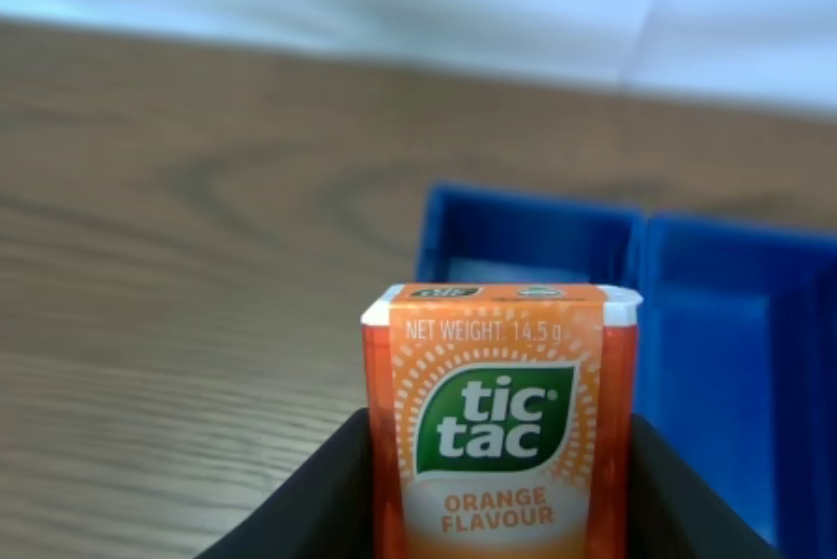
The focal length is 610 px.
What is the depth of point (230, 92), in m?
0.377
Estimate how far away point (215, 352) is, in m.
0.319
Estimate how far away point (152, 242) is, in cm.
34.0
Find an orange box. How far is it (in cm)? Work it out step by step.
Position in the image: (497, 359)
Endpoints: (370, 423), (628, 423)
Apparent size = 628 - 370 = 258 px
Physical size ≈ 3.3 cm
Distance from the camera = focal length × physical size / apparent size = 610 × 3.3 / 258 = 7.8 cm
